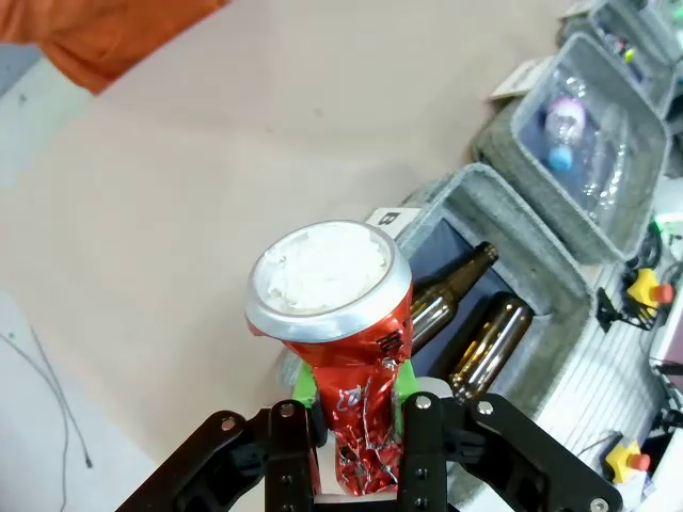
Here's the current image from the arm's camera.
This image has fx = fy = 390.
<question>Can you see whether point x=178, y=467 or point x=378, y=72 is farther from the camera? Tell me briefly.</question>
<answer>That would be point x=378, y=72.</answer>
<question>Can you see whether point x=154, y=364 or point x=604, y=62 is farther from the camera? Tell me briefly.</question>
<answer>That would be point x=604, y=62.</answer>
<question>Can you see whether point x=177, y=389 or point x=356, y=349 is farther from the camera? Tell me briefly.</question>
<answer>That would be point x=177, y=389.</answer>
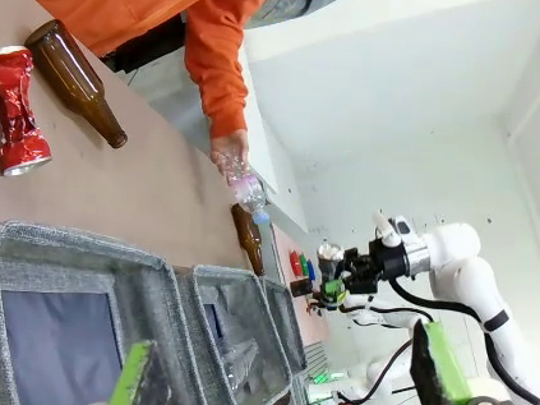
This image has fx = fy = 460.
<question>Can you see whether point x=158, y=233 or point x=28, y=4 is farther from the camera? Tell me briefly.</question>
<answer>That would be point x=158, y=233.</answer>
<question>Can you see whether point x=72, y=81 or point x=423, y=38 is farther from the camera? Tell me briefly.</question>
<answer>That would be point x=423, y=38.</answer>
<question>Can you see whether point x=443, y=96 or point x=201, y=169 is farther from the camera? Tell me briefly.</question>
<answer>That would be point x=443, y=96.</answer>
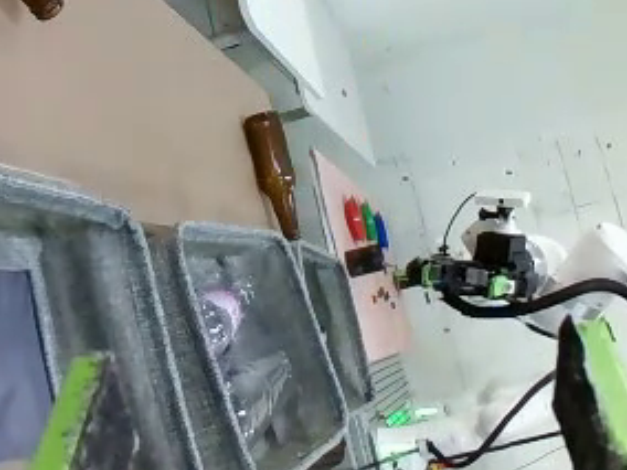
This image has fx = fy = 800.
<question>Can you see whether point x=369, y=173 or point x=508, y=285 is farther from the camera? Tell me briefly.</question>
<answer>That would be point x=369, y=173.</answer>
<question>Can you see whether point x=610, y=95 or point x=219, y=111 is farther from the camera? Tell me briefly.</question>
<answer>That would be point x=610, y=95.</answer>
<question>Can you see whether point x=199, y=60 or point x=69, y=451 is farther from the camera? Tell me briefly.</question>
<answer>That would be point x=199, y=60.</answer>
